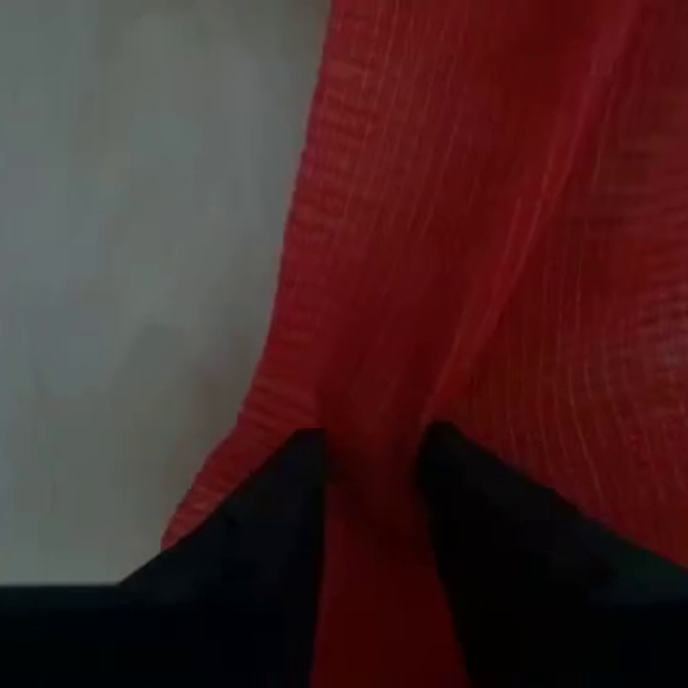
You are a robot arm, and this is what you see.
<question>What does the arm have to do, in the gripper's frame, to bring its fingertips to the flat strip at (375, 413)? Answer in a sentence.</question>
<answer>Relative to the jaws and in their own frame, the flat strip at (375, 413) is 0.0 centimetres left, 0.7 centimetres up and 0.2 centimetres forward.</answer>
